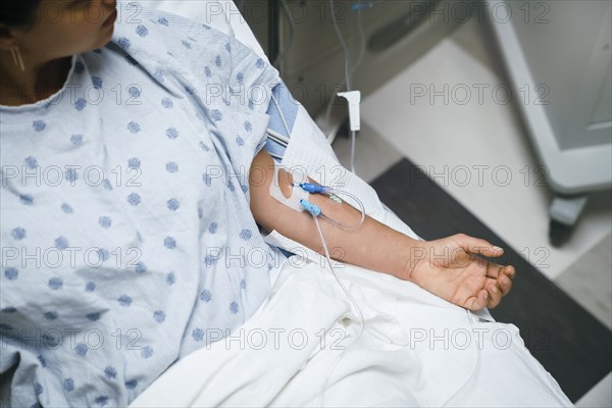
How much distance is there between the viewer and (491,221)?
74.3 inches

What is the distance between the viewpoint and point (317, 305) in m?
1.09

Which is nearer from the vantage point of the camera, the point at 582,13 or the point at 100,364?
the point at 100,364

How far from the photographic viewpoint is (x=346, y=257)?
123cm

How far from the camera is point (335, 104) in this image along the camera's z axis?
2.02 meters

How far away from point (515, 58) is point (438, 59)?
31cm

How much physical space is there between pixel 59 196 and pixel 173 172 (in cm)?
17

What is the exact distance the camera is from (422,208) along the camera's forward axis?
1903mm

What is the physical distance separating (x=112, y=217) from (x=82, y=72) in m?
0.24

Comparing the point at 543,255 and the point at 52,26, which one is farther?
the point at 543,255

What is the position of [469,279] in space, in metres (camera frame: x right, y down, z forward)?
(0.29, 0.13, 1.19)

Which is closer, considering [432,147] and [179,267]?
[179,267]

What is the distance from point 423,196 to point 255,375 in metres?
1.05

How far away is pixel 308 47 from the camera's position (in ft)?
5.98

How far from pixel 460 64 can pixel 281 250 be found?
128 cm

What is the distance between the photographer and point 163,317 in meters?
1.04

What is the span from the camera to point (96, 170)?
1.03 m

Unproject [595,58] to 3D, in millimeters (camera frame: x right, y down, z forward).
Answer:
(699, -352, 1646)

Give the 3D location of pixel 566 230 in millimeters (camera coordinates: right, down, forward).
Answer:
(704, 70, 1838)

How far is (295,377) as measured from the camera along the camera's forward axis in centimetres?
104

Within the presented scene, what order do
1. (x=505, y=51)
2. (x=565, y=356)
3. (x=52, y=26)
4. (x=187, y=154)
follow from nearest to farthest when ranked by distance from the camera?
(x=52, y=26) → (x=187, y=154) → (x=565, y=356) → (x=505, y=51)

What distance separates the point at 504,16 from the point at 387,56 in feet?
1.23

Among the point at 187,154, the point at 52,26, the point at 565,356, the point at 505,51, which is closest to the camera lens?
the point at 52,26
